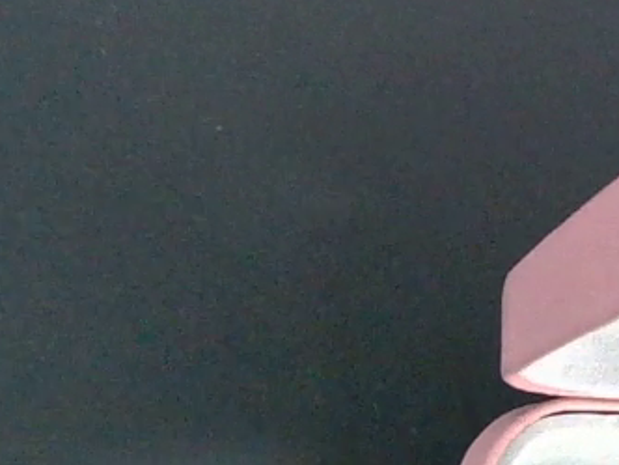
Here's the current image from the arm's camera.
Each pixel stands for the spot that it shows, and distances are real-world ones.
How far is it from point 150,27 over to point 256,443? Tell me briefly.
=> Somewhere around 0.084 m.
What distance separates point 414,34 from the camera? Tell me briefly.
=> 0.169 m.
Report the depth value at point 58,352. Answer in a sentence.
=> Point 58,352 sits about 0.159 m away.
Point 103,238 to point 618,131, how far? Answer in a sentence.
=> It's about 0.106 m.
